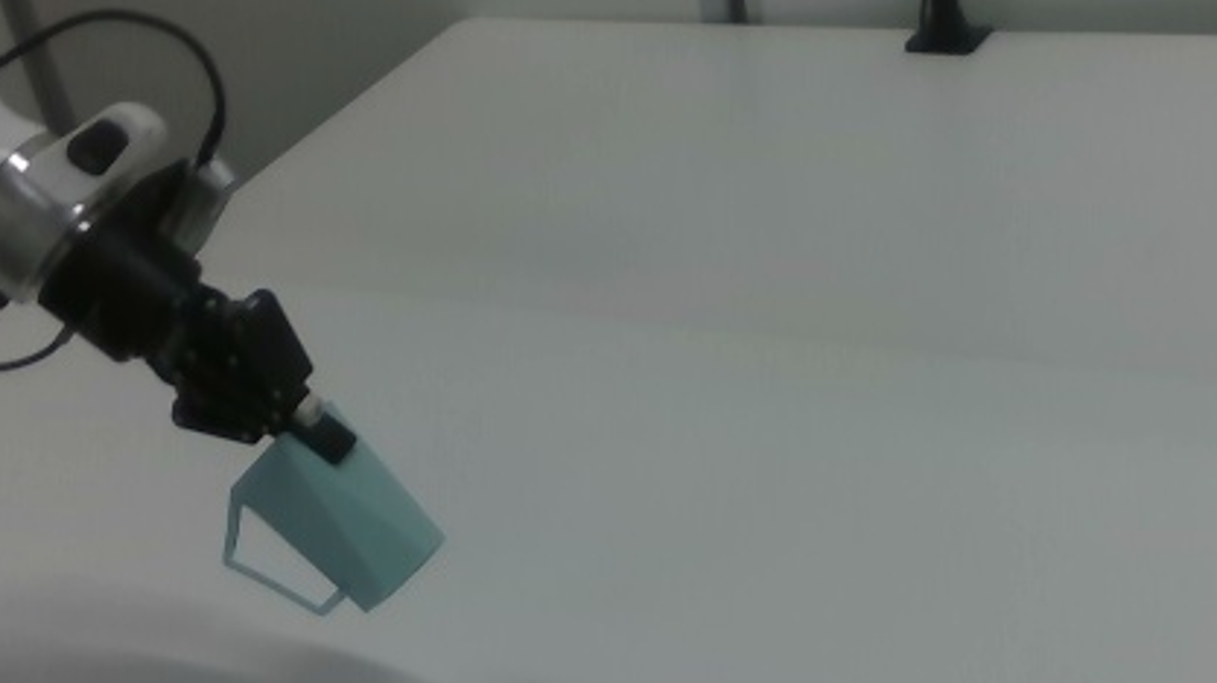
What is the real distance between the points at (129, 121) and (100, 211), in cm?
5.6
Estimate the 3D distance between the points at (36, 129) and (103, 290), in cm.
9.9
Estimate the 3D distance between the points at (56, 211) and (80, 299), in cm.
4.9
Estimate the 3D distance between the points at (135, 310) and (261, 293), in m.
0.069
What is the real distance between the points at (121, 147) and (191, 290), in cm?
8.5
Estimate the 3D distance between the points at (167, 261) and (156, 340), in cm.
5.1
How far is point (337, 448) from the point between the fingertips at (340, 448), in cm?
1.0
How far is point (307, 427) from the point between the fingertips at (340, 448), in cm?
2.4
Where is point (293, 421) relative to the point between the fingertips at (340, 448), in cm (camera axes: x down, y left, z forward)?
-1.5, 2.3, -1.6
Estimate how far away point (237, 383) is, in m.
0.995
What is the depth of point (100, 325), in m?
0.976
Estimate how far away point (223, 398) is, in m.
1.010
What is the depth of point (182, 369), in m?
1.007
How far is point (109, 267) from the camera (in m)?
0.968
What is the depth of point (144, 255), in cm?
97.7
